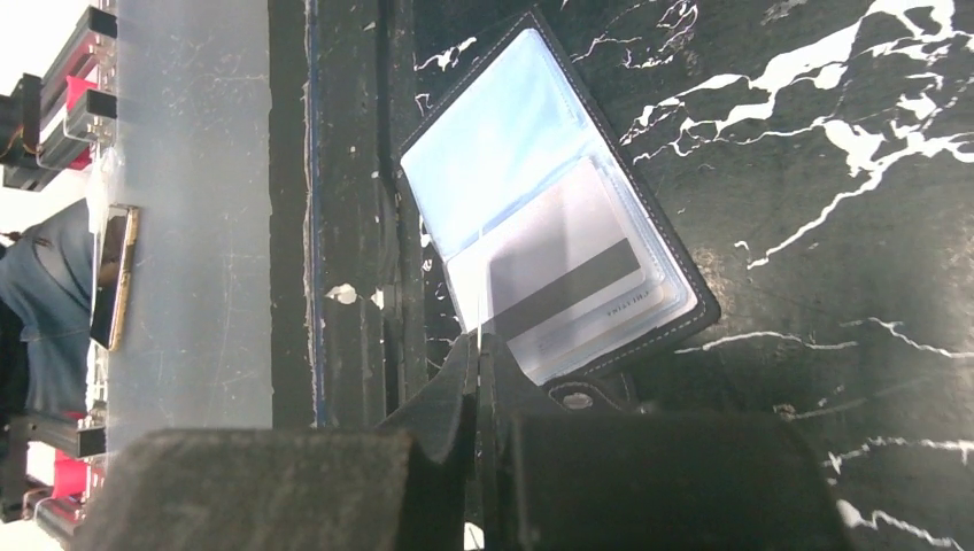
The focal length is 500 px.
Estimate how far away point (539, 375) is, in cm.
20.6
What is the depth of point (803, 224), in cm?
15.9
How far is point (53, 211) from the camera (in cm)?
84.2
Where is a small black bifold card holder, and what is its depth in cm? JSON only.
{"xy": [573, 274], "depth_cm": 19.7}
